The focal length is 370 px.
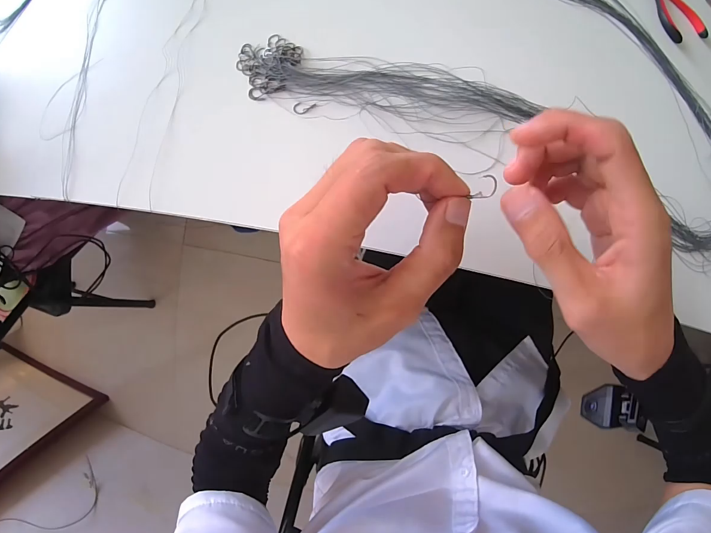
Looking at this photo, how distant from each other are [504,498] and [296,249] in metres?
0.32

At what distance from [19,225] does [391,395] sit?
2.568 ft

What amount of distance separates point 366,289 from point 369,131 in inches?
4.96

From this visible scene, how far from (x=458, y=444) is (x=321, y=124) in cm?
31.5

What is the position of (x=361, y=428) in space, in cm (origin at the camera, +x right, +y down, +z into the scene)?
(0.8, 19.1, 40.6)

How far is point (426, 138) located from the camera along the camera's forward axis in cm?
24.0

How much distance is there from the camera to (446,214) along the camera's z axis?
0.488 feet

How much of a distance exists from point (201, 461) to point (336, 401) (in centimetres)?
14.6

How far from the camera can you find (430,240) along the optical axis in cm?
15.2

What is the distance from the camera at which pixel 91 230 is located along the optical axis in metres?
0.69

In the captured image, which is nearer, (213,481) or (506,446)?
(213,481)

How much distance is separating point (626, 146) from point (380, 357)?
1.221ft

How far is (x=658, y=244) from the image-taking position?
0.12 meters

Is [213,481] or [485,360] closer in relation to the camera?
[213,481]

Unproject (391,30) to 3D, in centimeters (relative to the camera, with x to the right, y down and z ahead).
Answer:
(2.8, -18.1, 23.9)

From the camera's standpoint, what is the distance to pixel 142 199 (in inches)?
10.37

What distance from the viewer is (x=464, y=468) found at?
318 mm

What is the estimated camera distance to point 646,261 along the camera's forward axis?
4.63 inches

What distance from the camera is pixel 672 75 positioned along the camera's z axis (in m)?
0.21

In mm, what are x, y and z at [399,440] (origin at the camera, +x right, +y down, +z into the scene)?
(50, 194, 376)
